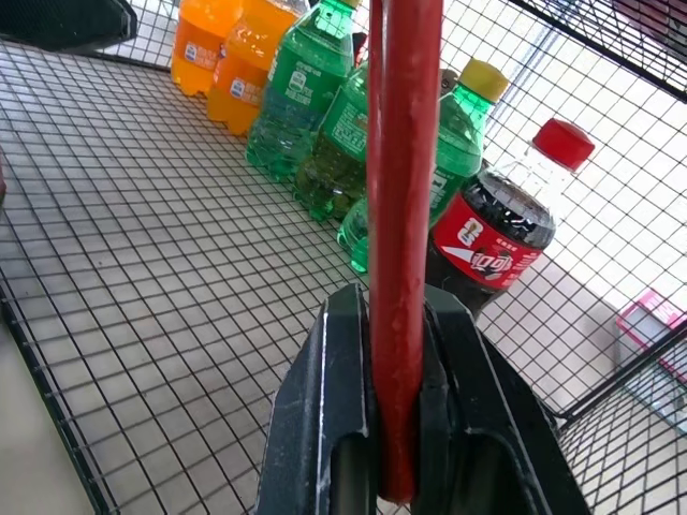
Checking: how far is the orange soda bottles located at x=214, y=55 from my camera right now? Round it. Looks like 40 centimeters.
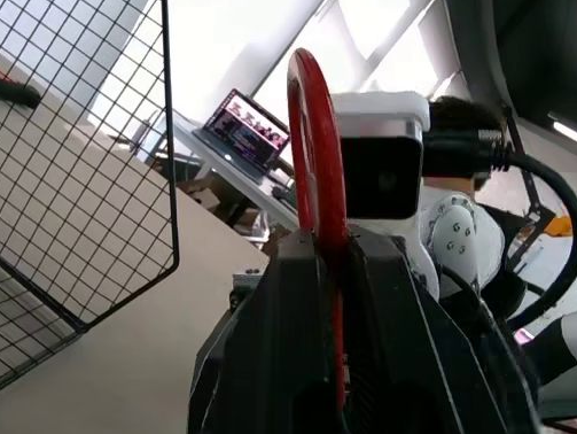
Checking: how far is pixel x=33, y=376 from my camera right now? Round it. Looks like 22 centimeters.
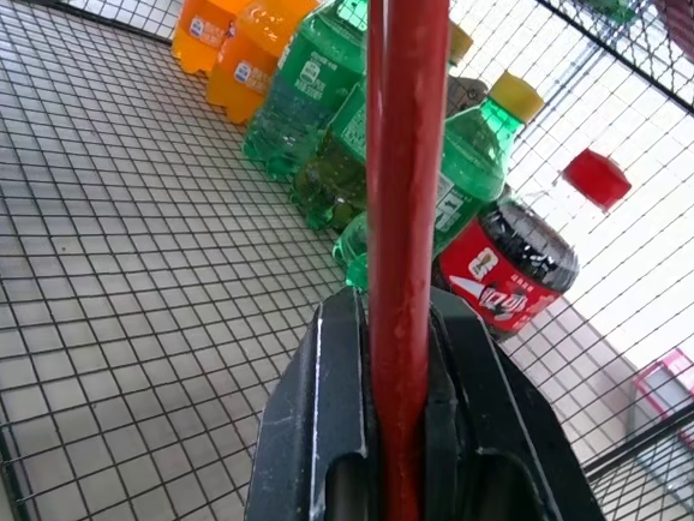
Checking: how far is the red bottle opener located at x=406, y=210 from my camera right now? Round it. Looks like 6 centimeters.
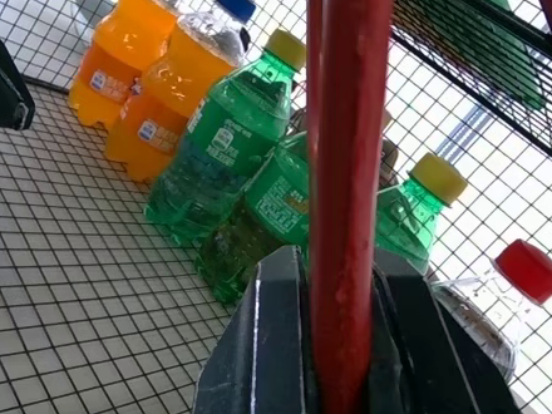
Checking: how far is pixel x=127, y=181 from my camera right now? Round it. Looks like 39 centimeters.
